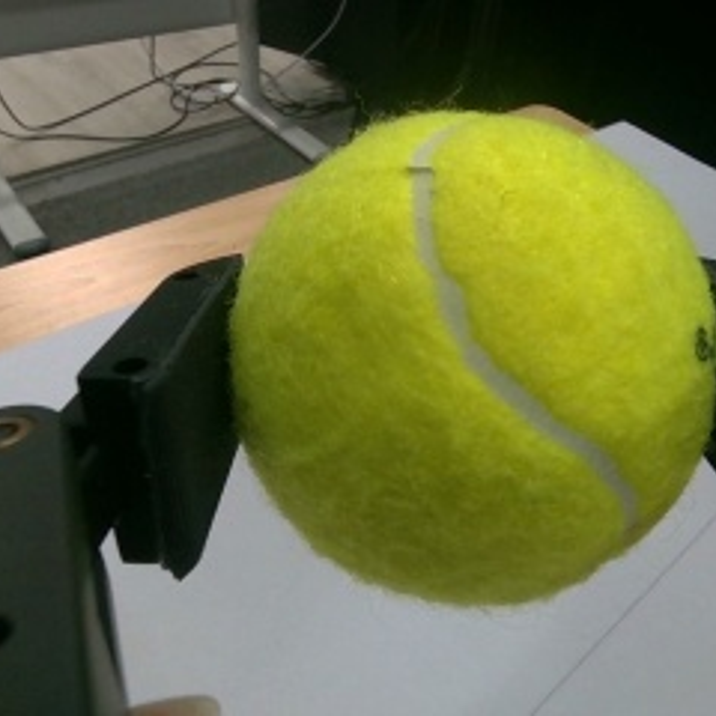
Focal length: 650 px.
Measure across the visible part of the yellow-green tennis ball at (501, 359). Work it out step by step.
Actual size ≈ 6.5 cm
Edge pixels: (234, 359), (714, 359)
Size in pixels = 714 − 234 = 480 px
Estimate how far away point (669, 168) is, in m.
0.60
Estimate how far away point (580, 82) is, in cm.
144.7
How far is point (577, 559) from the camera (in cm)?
8.2
